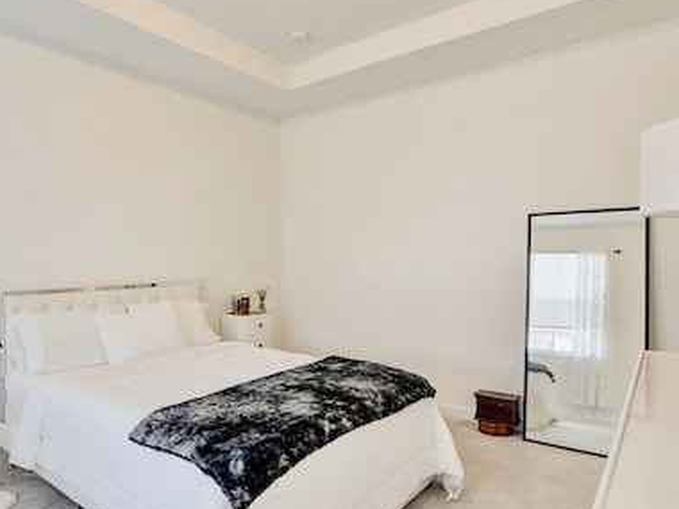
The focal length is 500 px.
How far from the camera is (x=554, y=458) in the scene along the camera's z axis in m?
3.26

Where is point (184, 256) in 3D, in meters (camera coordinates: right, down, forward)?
(-1.29, 0.02, 4.00)

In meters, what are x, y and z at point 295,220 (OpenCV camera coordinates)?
(-0.45, -0.33, 4.92)

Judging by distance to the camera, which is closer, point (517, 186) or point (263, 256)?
point (517, 186)

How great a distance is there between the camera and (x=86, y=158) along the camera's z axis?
3293mm

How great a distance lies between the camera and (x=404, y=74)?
391cm

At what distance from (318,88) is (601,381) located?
294 cm

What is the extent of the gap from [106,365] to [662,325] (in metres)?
3.41

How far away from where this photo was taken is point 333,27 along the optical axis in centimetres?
352

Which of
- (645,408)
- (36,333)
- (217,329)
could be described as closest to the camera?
(645,408)

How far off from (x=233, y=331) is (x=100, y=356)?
1401 mm

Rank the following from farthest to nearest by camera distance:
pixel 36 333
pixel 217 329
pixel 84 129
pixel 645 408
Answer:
pixel 217 329, pixel 84 129, pixel 36 333, pixel 645 408

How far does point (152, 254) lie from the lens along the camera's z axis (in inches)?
147

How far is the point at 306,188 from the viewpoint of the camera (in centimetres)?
483

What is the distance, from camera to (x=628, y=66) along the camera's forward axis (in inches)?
135

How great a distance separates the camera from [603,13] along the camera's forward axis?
10.4ft

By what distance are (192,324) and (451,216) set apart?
7.02ft

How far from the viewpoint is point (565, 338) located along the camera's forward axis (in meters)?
3.55

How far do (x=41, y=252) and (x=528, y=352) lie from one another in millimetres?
3336

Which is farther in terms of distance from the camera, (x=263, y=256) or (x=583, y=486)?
(x=263, y=256)

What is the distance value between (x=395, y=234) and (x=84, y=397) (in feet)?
9.13

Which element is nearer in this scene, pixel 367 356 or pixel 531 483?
pixel 531 483

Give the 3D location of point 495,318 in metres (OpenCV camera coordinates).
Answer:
(1.12, 0.48, 3.83)
